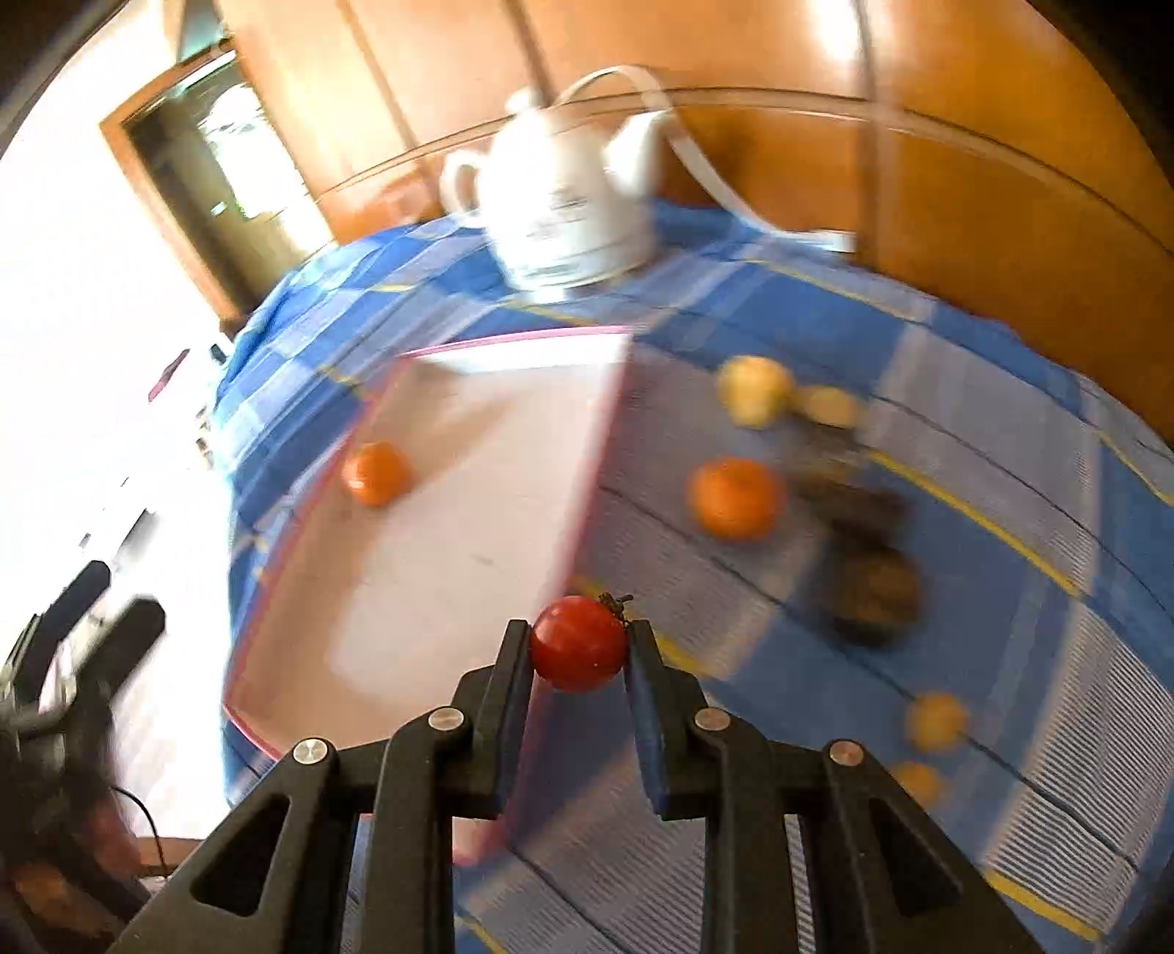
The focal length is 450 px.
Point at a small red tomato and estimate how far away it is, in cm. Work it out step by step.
Pixel: (577, 637)
Opposite edges: (530, 643), (626, 643)
Size in pixels = 626 - 530 = 96 px
Actual size ≈ 2.5 cm
Depth = focal length * actual size / size in pixels = 450 * 2.5 / 96 = 11.7 cm
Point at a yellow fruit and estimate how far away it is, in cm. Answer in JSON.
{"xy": [756, 385], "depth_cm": 23.0}
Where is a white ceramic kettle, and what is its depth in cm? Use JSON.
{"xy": [560, 210], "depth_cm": 30.3}
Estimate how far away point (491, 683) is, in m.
0.090
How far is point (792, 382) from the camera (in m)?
0.254
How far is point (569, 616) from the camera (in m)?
0.112
